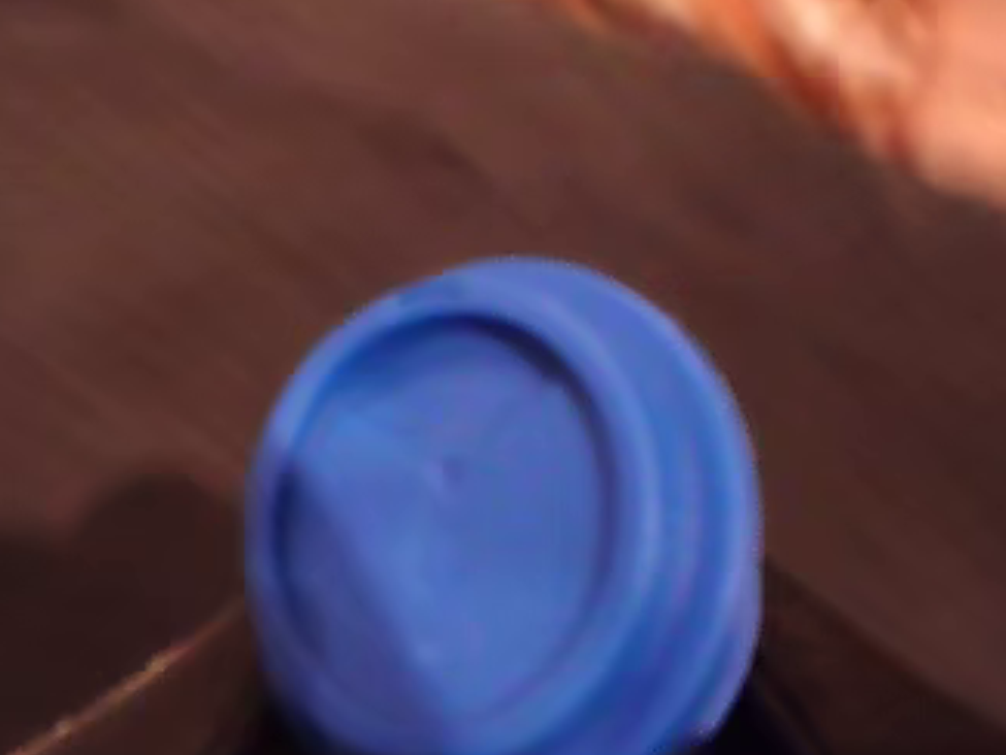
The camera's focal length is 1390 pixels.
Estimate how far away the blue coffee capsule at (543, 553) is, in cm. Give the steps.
Real size ~ 3.2 cm
Edges: (246, 553), (763, 553)
Size in the image = 763 - 246 = 517 px
Distance from the camera = focal length * real size / size in the image = 1390 * 3.2 / 517 = 8.6 cm
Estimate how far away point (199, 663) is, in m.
0.10
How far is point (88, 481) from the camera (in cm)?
27.6
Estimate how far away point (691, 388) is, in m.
0.09
